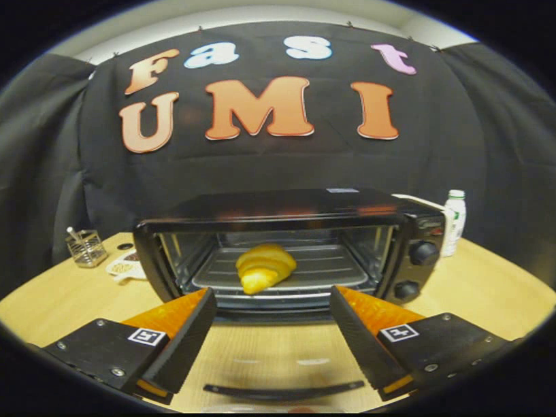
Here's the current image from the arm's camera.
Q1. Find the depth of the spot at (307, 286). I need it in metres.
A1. Looks like 0.257 m.

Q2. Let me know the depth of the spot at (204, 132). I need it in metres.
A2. The depth is 0.720 m.

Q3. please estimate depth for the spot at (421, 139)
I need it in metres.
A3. It's 0.671 m away.

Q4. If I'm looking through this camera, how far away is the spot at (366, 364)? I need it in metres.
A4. It's roughly 0.072 m from the lens.

